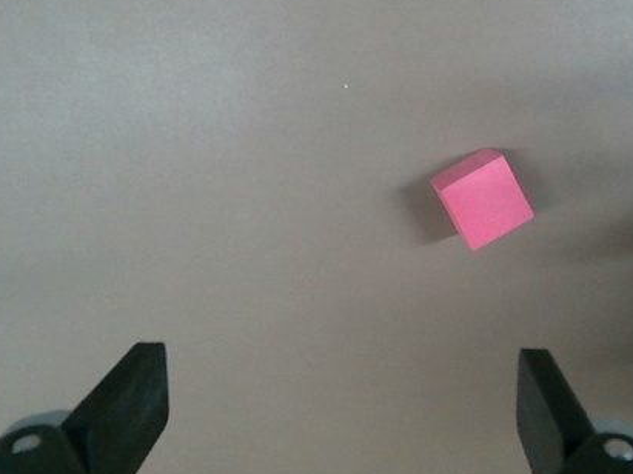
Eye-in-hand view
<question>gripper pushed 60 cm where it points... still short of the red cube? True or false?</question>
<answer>False.</answer>
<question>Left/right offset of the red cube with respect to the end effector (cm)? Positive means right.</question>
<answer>9.4</answer>
